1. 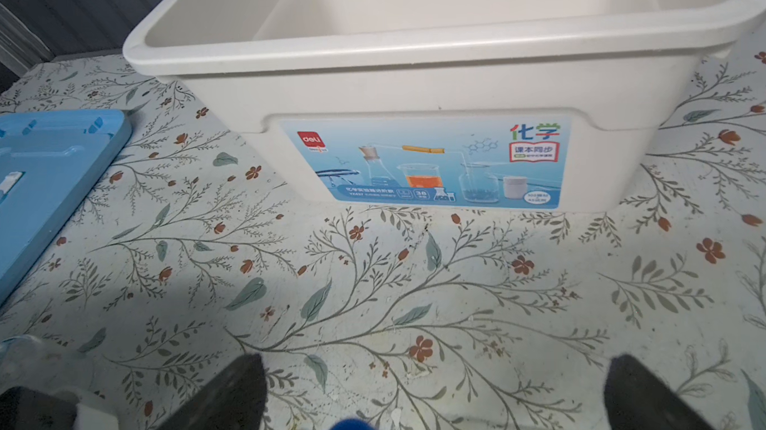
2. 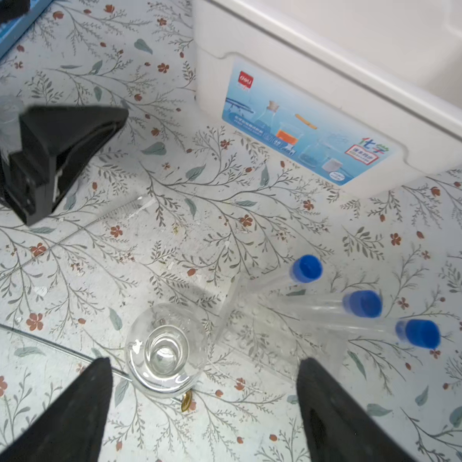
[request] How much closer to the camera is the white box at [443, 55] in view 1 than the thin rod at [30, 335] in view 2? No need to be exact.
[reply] 11 cm
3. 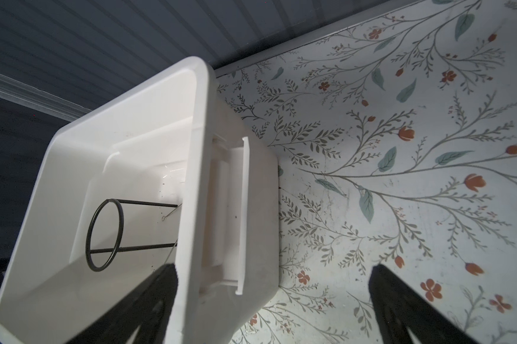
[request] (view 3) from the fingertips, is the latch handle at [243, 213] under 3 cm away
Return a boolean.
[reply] False
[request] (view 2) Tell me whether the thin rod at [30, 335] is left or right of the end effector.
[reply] Left
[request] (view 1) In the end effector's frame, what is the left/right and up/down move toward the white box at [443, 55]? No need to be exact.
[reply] Right by 0 cm and up by 5 cm
